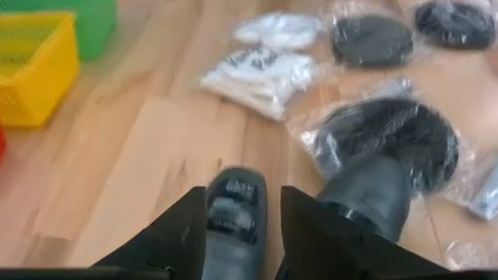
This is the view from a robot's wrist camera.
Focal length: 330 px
Hey, is the hand aimed at the oval case at (234,224) to within about 0.89 inches? Reply YES or NO. Answer: NO
How far ahead of the fingertips, in the direction they point, is the oval case at (234,224)? Report lengths in inches. Answer: 2.0
